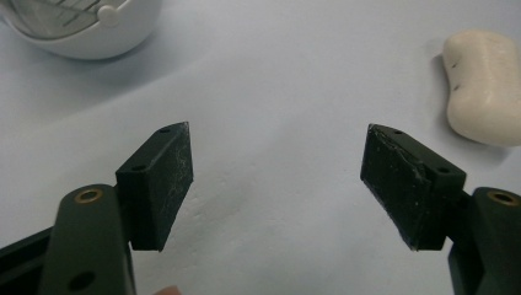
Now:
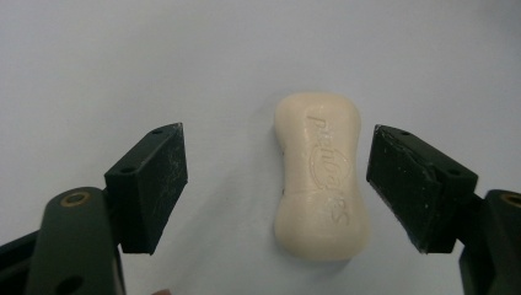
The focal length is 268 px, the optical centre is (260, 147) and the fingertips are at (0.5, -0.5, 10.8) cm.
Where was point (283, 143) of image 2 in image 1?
[458, 56]
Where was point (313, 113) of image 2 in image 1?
[489, 37]
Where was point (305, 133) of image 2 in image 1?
[483, 46]
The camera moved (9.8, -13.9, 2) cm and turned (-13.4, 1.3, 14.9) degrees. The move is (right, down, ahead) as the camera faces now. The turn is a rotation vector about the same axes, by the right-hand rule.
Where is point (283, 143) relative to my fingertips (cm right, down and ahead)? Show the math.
Match in image 1: (458, 56)
Lens distortion: small
Without the rotation = (458, 56) rotated by (13.4, -1.3, -14.9) degrees = (434, -75)
Disparity in y = -75 - 143 = -218 px
Pixels from centre = -75 - 147 = -222 px
Depth = (focal length * move down - pixels from centre * move ahead) / disparity = (268 * (-13.9) - (-222) * 2) / (-218) = (-3725.2 - (-444)) / (-218) = -3281.2 / (-218) = 15.1 cm
Right of the camera = (x - centre x) * depth / focal length = (283 - 260) * 15.1 / 268 = 1.3 cm
Down from the camera = (y - centre y) * depth / focal length = (143 - 147) * 15.1 / 268 = -0.2 cm
From the fingertips = (right, down, depth) - fingertips = (1.3, -0.2, 15.1) - (0.5, -0.5, 10.8) = (0.8, 0.3, 4.3) cm
Is that point where the fingertips would close? no
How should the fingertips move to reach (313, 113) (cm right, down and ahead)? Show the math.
Match in image 1: (489, 37)
Lens distortion: small
Without the rotation = (489, 37) rotated by (13.4, -1.3, -14.9) degrees = (466, -109)
Disparity in y = -109 - 113 = -222 px
Pixels from centre = -109 - 147 = -256 px
Depth = (focal length * move down - pixels from centre * move ahead) / disparity = (268 * (-13.9) - (-256) * 2) / (-222) = (-3725.2 - (-512)) / (-222) = -3213.2 / (-222) = 14.5 cm
Right of the camera = (x - centre x) * depth / focal length = (313 - 260) * 14.5 / 268 = 2.9 cm
Down from the camera = (y - centre y) * depth / focal length = (113 - 147) * 14.5 / 268 = -1.8 cm
From the fingertips = (right, down, depth) - fingertips = (2.9, -1.8, 14.5) - (0.5, -0.5, 10.8) = (2.4, -1.3, 3.7) cm
Is that point where the fingertips would close? no
